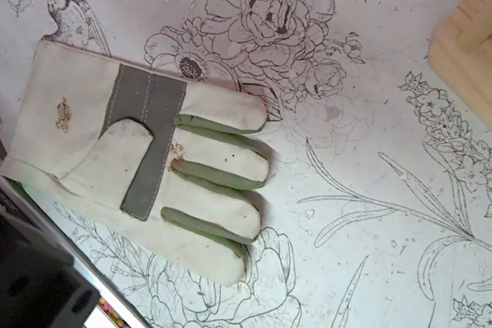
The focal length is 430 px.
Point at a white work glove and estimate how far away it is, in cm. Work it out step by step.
Location: (129, 144)
Opposite edges: (120, 232), (167, 76)
Apparent size = √((167 - 120)² + (232 - 76)²) = 163 px
Physical size ≈ 13.5 cm
Depth = focal length × physical size / apparent size = 430 × 13.5 / 163 = 35.6 cm
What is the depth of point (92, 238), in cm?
39.2
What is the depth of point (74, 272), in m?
0.135
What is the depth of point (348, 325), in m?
0.323
